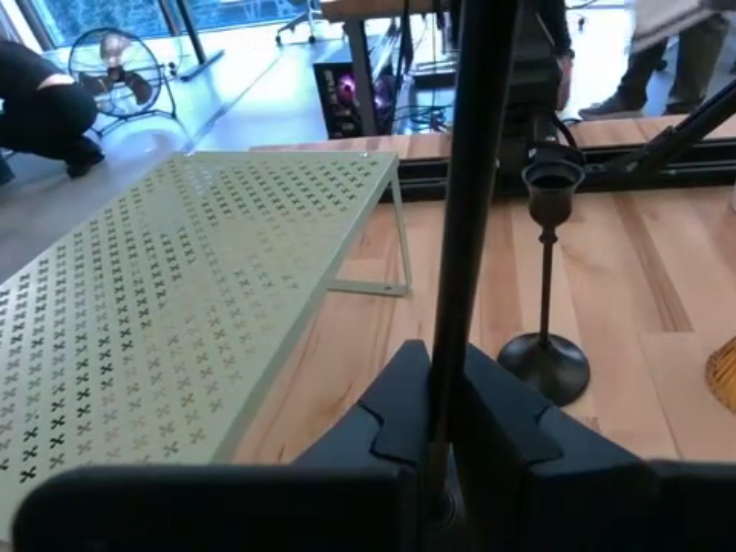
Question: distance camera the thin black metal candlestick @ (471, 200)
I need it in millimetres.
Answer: It's about 70 mm away.

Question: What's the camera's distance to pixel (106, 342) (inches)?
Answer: Pixel (106, 342) sits about 11.1 in away.

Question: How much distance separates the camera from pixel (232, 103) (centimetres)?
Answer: About 356.7 cm.

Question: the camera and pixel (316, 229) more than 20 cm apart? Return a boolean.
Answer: true

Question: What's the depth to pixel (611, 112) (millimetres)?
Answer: About 2531 mm.

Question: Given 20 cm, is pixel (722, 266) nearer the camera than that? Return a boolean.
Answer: false

